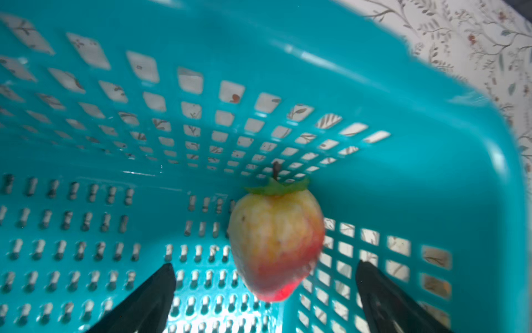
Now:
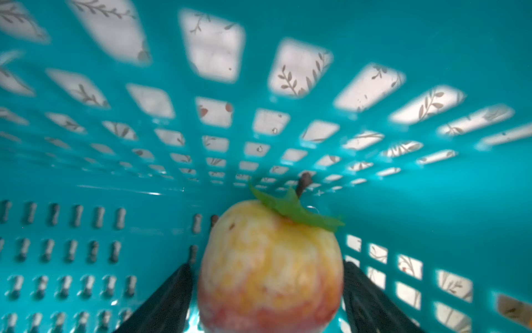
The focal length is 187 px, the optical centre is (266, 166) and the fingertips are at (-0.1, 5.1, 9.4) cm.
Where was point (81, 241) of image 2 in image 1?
[95, 213]
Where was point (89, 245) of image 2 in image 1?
[102, 217]
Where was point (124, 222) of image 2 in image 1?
[132, 199]
